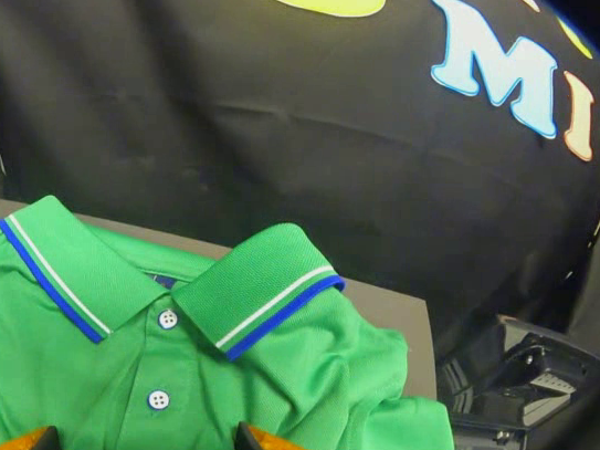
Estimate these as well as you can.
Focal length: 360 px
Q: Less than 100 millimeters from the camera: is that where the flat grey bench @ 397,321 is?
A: No.
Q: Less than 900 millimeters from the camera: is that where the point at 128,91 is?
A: Yes.
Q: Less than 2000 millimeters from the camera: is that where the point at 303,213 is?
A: Yes.
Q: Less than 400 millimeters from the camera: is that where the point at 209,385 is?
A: Yes.
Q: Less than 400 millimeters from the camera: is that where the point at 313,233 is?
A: No.
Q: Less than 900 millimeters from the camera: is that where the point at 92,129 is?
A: Yes.
